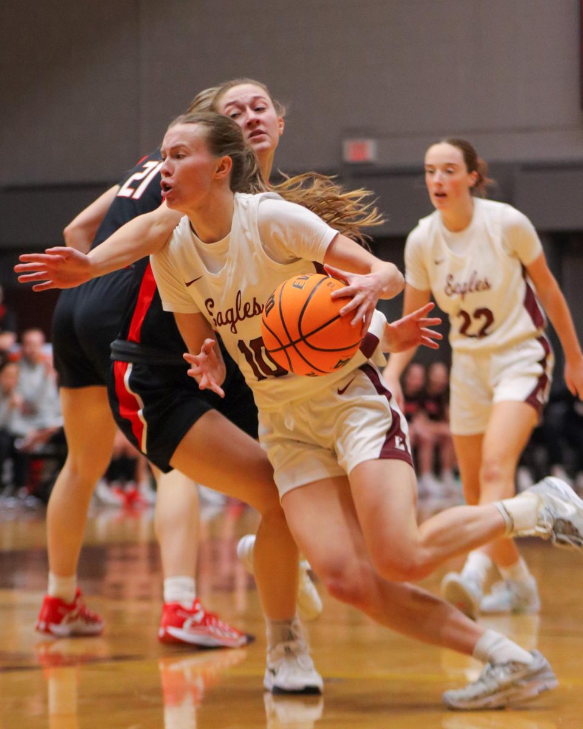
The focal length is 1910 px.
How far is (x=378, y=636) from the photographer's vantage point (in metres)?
6.82

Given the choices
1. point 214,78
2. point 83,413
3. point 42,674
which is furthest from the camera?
point 214,78

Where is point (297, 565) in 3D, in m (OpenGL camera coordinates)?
(0.02, -0.58, -5.55)

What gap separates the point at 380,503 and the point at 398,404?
3.60 feet

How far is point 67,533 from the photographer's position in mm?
7043

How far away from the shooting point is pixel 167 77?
23164 mm

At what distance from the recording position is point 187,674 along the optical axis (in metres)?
5.81

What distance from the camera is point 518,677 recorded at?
4952mm

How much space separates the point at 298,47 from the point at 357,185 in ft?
6.40

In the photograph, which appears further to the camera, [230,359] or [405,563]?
[230,359]

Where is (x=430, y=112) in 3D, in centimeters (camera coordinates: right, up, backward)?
(157, 285, -2164)

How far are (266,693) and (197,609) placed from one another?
125 cm

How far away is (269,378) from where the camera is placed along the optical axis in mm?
5191

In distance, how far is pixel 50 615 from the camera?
6.98 m

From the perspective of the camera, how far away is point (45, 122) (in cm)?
2402

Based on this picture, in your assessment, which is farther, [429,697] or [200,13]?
[200,13]

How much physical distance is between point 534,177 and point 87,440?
1442cm

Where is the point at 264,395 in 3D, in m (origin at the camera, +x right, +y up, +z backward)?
(-0.08, -0.09, -5.32)

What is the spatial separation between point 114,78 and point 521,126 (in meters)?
5.37

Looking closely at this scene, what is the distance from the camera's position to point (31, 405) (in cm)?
1759

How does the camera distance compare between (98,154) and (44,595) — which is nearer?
(44,595)

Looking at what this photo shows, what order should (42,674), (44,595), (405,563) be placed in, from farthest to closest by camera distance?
(44,595)
(42,674)
(405,563)

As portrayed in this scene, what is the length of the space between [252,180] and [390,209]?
16221 millimetres
